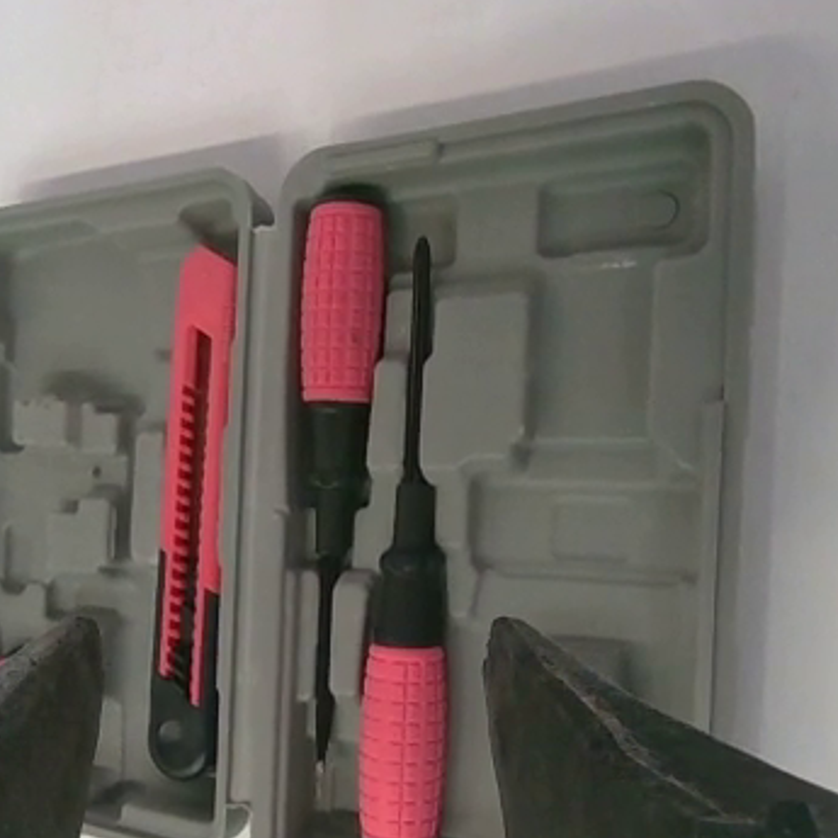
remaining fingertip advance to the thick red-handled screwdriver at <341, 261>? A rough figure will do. About 5 in
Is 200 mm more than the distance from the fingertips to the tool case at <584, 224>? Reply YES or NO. YES
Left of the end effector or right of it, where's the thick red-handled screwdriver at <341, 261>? Right
